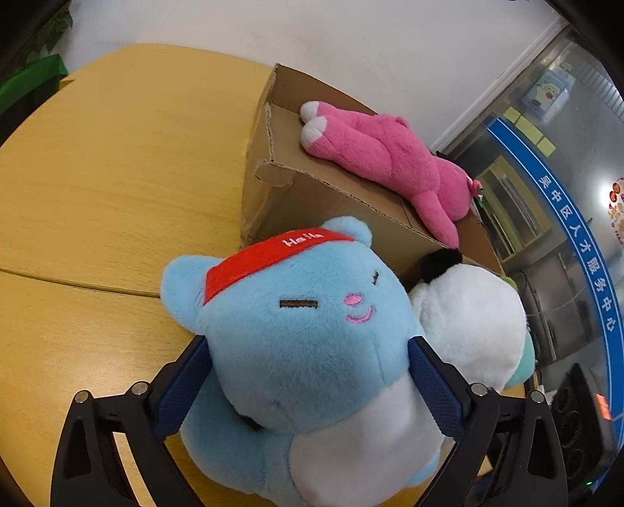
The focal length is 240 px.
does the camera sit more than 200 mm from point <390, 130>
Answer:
Yes.
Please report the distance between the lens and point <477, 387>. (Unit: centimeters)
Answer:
Looks like 6.2 cm.
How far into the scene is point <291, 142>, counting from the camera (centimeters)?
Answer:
Around 29.0 cm.
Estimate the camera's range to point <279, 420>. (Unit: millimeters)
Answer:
Estimated at 87 mm.
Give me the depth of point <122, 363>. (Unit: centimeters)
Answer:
Depth: 9.9 cm.
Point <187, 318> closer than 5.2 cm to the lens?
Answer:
No.
